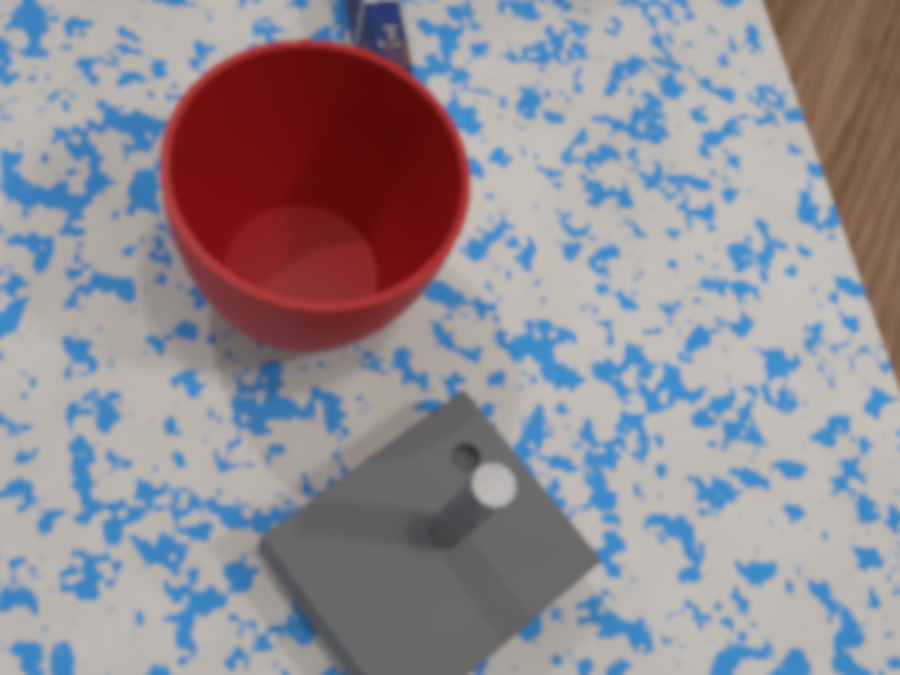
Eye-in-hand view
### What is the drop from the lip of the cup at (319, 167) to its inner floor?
53 mm

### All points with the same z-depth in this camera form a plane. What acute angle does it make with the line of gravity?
64 deg

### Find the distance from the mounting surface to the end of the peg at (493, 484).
45 mm

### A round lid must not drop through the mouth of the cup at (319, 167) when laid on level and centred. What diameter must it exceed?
64 mm

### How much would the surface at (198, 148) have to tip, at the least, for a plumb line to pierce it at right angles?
83 deg

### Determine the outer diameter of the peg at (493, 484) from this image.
9 mm

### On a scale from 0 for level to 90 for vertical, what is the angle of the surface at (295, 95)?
83 deg

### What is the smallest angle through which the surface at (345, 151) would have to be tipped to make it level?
74 deg

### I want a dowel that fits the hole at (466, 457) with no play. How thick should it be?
8 mm

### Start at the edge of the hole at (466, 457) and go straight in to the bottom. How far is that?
4 mm

